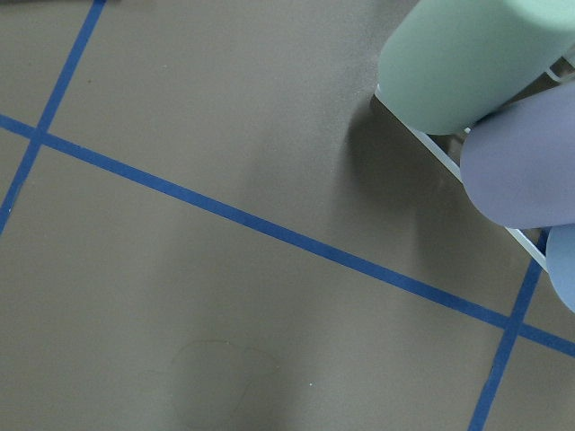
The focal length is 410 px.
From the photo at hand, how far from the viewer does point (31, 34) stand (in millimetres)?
341

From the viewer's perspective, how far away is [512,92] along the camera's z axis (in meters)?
0.216

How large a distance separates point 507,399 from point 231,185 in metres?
0.259

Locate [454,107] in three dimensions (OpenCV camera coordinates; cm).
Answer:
(9.3, -6.0, 23.1)

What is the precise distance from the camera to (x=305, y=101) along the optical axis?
32.6 centimetres

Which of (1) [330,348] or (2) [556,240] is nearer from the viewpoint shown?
(2) [556,240]

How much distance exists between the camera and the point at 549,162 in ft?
0.636

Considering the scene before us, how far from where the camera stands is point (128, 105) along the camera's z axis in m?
0.332

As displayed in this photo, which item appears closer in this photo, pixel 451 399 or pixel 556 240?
pixel 556 240

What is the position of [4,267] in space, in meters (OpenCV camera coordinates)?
(-0.224, 0.042, 0.327)

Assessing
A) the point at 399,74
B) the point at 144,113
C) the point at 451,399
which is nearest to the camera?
the point at 399,74

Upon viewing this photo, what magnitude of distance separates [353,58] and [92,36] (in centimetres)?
21.4

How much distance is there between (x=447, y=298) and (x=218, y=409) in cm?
19.1

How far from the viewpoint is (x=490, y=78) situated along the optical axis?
8.05 inches

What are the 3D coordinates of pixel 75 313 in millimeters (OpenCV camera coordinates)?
(-165, 78, 321)

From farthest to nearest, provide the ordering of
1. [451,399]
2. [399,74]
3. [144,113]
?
[144,113] > [451,399] > [399,74]

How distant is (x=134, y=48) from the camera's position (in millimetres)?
336

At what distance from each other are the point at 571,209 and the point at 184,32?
0.297 meters

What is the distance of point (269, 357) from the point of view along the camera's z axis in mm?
312

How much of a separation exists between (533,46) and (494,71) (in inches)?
0.81

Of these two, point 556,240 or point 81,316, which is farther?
point 81,316

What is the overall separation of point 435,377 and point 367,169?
0.534ft

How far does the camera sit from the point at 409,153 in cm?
31.9
